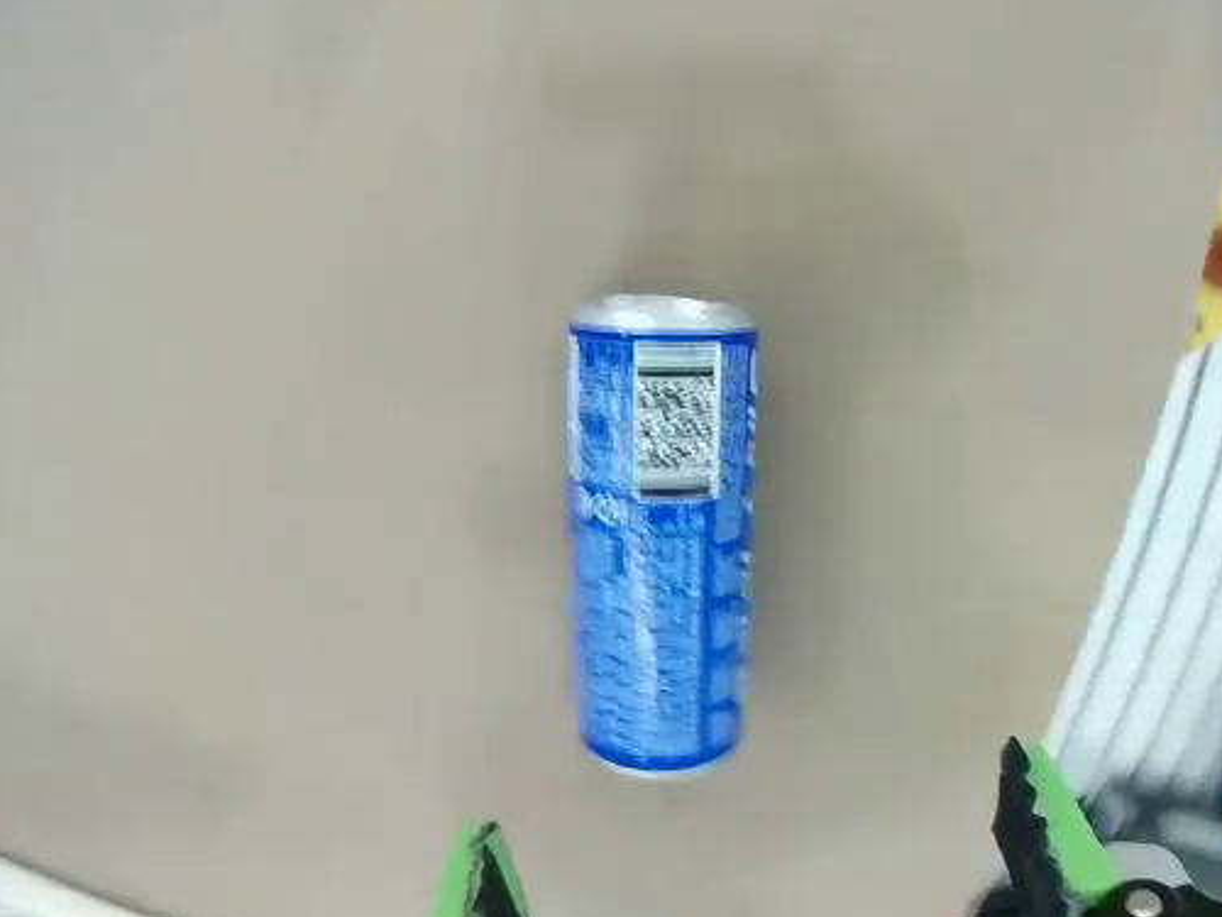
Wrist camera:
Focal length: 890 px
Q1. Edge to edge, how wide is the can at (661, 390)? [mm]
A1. 48mm.

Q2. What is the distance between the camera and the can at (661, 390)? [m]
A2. 0.219m.

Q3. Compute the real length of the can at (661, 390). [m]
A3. 0.136m.

